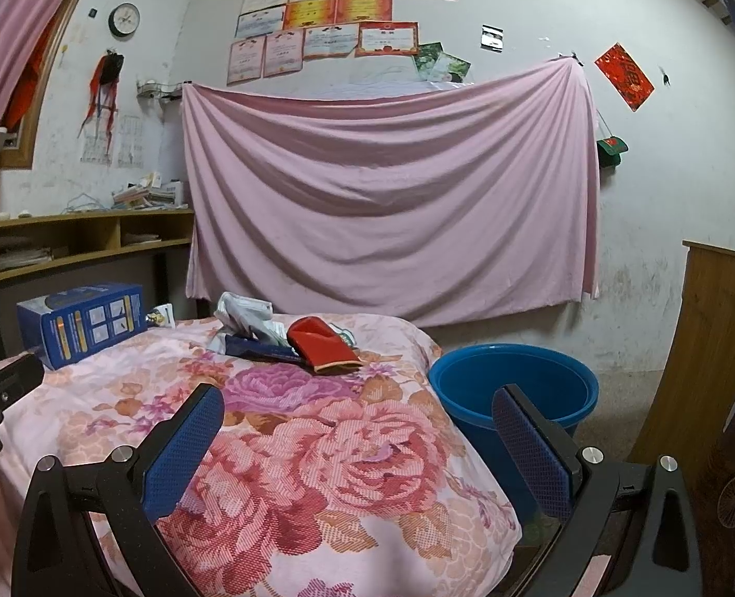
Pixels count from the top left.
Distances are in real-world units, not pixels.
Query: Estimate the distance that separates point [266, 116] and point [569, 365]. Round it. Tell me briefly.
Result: roughly 137 centimeters
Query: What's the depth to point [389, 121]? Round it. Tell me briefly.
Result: 112 centimeters, roughly.
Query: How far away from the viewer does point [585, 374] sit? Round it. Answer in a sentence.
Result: That's 41 centimeters.
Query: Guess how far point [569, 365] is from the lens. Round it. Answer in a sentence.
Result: I'd say 45 centimeters.
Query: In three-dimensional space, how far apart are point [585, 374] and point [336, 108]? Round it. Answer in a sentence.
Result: It's about 124 centimeters.
